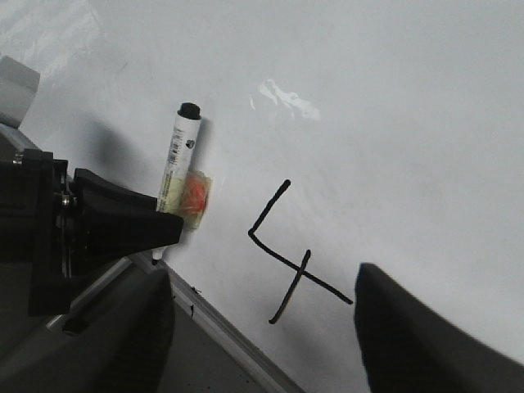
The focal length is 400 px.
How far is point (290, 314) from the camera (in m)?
0.26
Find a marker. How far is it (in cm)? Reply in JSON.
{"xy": [188, 119], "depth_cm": 27.0}
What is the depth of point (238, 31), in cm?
26.9
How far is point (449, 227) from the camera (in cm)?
20.3
